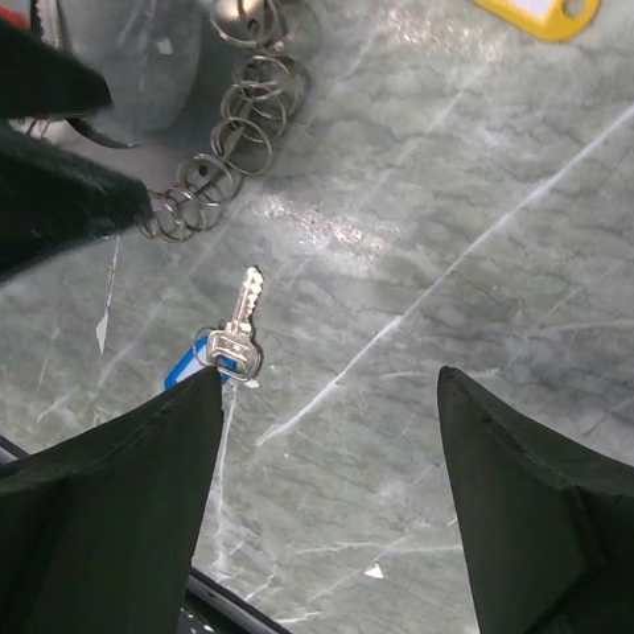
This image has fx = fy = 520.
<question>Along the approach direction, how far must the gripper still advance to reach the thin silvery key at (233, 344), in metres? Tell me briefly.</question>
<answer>About 0.056 m.</answer>
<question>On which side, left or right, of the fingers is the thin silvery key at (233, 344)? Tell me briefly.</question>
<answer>Left, judging by the image.</answer>
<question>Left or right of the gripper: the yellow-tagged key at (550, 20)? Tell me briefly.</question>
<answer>For the yellow-tagged key at (550, 20), it's right.</answer>
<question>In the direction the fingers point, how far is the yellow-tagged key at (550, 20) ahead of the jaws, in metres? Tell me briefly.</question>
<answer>Estimated 0.081 m.</answer>
